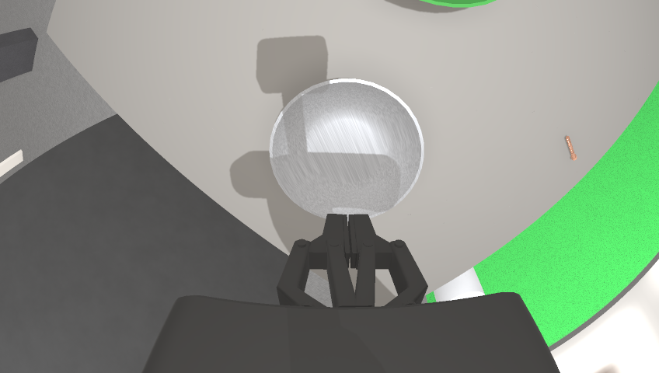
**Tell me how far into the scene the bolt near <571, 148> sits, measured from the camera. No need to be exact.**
0.23 m or so.

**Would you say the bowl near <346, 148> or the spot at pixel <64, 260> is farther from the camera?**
Probably the spot at pixel <64, 260>.

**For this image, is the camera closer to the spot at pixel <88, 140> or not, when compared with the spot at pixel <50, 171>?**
no

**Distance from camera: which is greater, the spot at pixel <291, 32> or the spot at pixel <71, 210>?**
The spot at pixel <71, 210> is the more distant one.

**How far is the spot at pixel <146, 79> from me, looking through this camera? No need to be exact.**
0.23 m.

